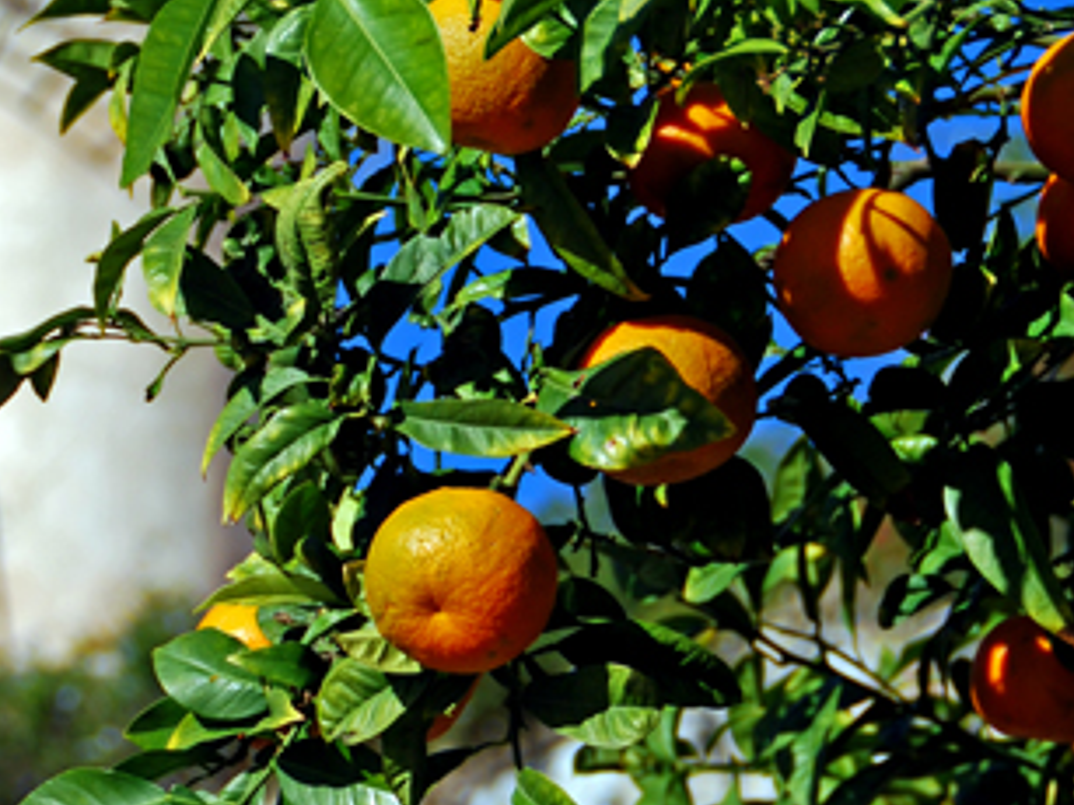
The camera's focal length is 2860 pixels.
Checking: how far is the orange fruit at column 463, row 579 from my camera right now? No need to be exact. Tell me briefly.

The distance between the lens and the orange fruit at column 463, row 579 is 47 inches.

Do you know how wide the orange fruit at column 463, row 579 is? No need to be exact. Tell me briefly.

Width-wise, the orange fruit at column 463, row 579 comes in at 3 inches.

